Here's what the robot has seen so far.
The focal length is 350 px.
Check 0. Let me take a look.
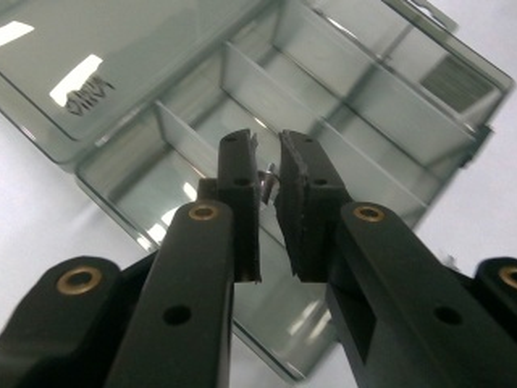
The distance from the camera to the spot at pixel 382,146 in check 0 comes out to 22.1 cm.
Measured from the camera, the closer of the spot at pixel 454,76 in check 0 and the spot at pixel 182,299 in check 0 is the spot at pixel 182,299 in check 0.
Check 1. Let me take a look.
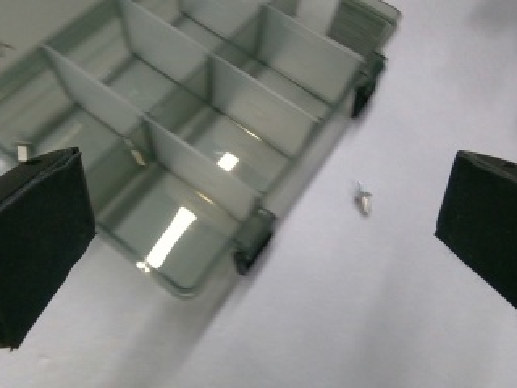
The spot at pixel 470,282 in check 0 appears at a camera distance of 6.9 cm.
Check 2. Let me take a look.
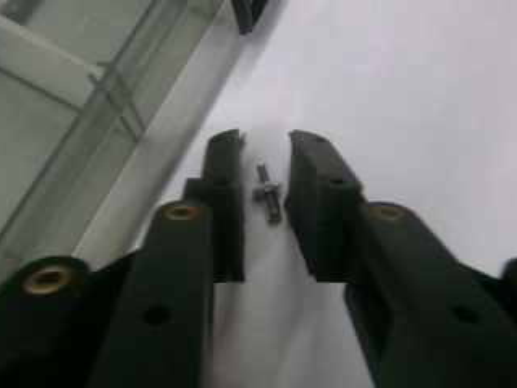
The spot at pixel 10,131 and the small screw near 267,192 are 8.1 cm apart.
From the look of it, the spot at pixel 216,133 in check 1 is 20.4 cm from the camera.
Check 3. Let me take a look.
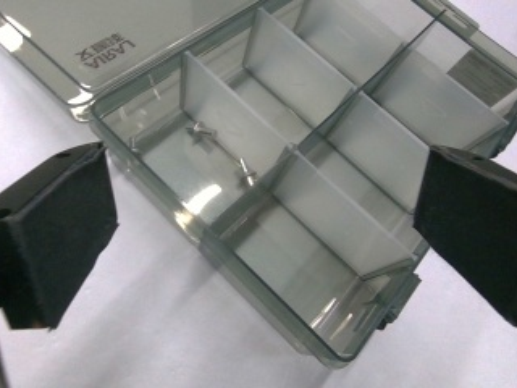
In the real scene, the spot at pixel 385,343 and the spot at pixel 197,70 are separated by 14.8 cm, point to point.
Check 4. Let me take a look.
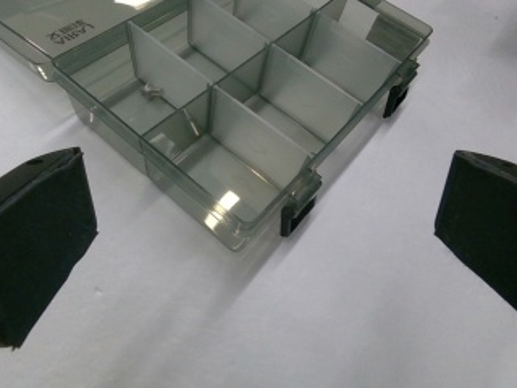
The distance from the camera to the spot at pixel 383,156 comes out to 23.0 cm.
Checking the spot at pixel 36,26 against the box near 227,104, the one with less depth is the box near 227,104.
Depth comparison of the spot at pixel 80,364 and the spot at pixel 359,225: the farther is the spot at pixel 359,225.
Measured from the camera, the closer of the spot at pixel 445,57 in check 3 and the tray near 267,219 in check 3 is the tray near 267,219 in check 3.
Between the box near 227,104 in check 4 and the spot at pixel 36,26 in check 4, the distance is 13.9 cm.
